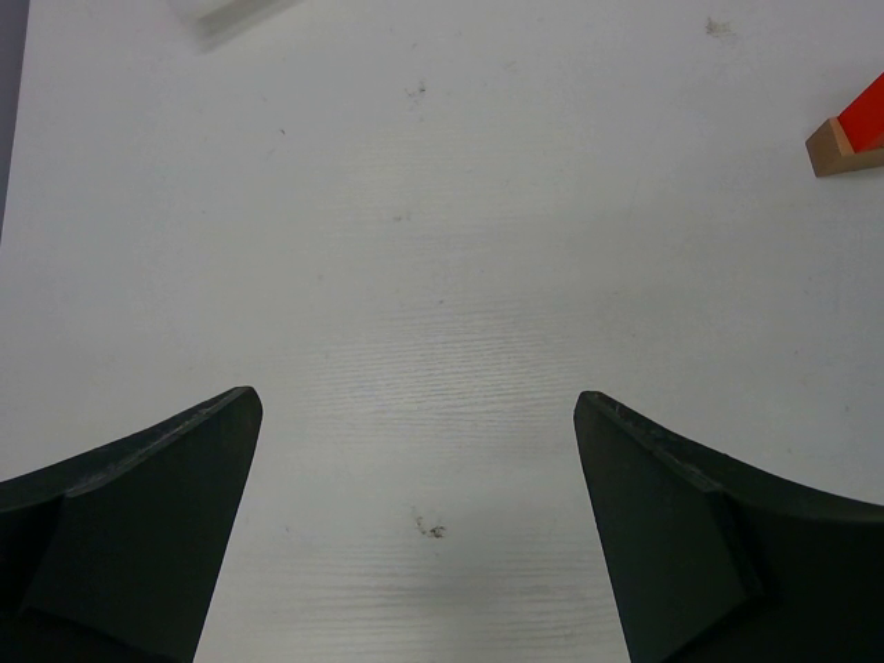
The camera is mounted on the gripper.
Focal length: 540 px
Q1. how far left-right is the red block at (x=861, y=120) relative to the hand
A) right 230 mm
B) left 230 mm
A1. A

Q2. Distance the end effector must still advance to come level with the red block at (x=861, y=120)?
A) 106 mm
B) 59 mm
C) 189 mm
D) 340 mm
A2. C

